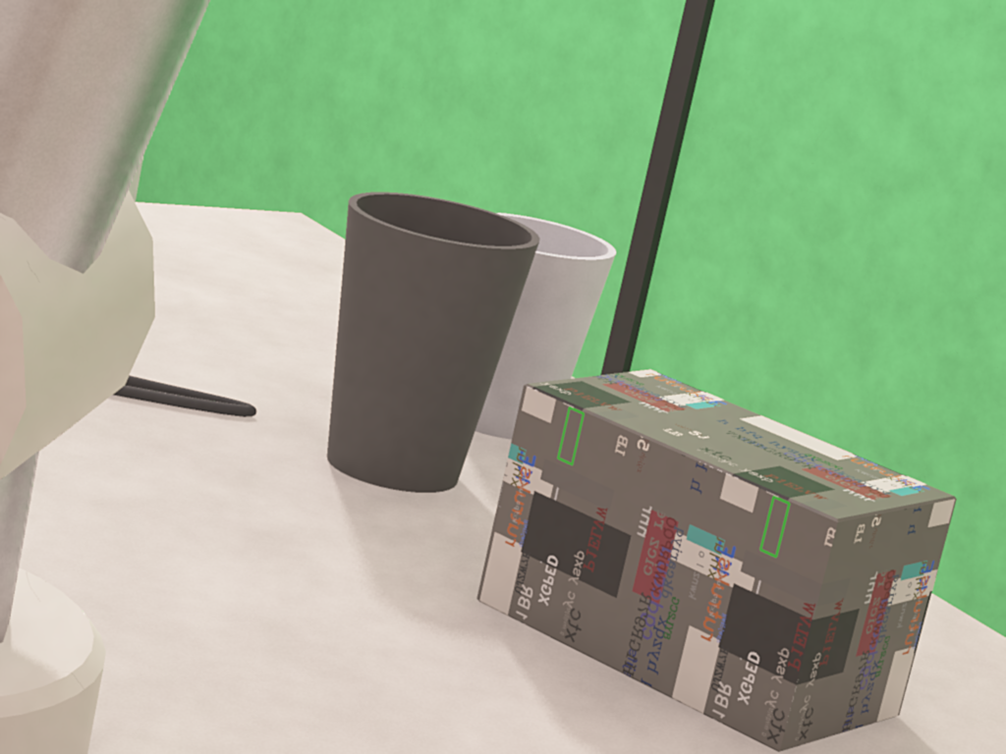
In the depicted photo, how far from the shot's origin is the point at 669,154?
3967mm

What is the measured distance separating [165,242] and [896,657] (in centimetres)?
54.6

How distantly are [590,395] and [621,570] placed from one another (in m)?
0.063

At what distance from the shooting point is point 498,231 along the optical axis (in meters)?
1.102

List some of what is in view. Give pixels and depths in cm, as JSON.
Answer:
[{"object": "box", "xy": [714, 554], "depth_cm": 91.1}]

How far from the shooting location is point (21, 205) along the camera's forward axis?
70.3cm

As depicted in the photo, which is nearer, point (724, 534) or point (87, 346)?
point (87, 346)

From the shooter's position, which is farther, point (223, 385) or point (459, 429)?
point (223, 385)

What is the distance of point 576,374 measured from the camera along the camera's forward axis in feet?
13.506

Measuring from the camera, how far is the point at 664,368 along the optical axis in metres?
4.012

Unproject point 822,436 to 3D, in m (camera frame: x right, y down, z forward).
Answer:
(0.432, 0.080, 3.847)

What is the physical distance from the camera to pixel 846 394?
3817 millimetres

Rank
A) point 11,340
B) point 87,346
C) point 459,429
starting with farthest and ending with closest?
point 459,429, point 87,346, point 11,340

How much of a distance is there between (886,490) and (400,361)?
0.708 feet

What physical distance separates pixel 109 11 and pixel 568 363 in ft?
1.661

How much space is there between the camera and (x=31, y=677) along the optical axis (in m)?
0.745

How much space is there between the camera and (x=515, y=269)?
41.68 inches

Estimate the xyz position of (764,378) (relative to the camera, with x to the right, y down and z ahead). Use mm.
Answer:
(359, 2, 3902)
